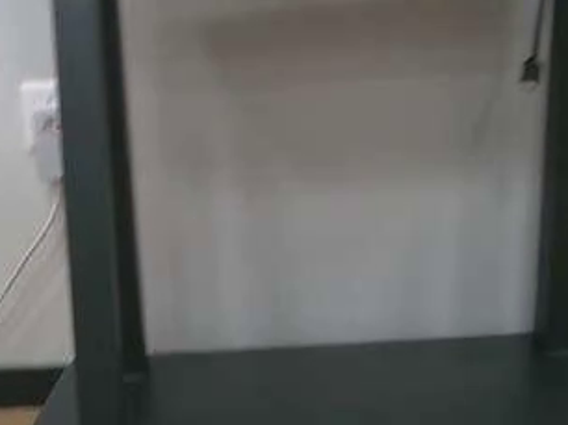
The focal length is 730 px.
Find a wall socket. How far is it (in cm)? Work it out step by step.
Location: (38, 93)
Opposite edges: (36, 81), (46, 181)
Size in pixels = √((46 - 36)² + (181 - 81)²) = 100 px
Actual size ≈ 12.5 cm
Depth = focal length × actual size / size in pixels = 730 × 12.5 / 100 = 91.2 cm
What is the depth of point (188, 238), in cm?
95.5
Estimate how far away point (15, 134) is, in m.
0.920
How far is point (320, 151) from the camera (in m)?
0.931
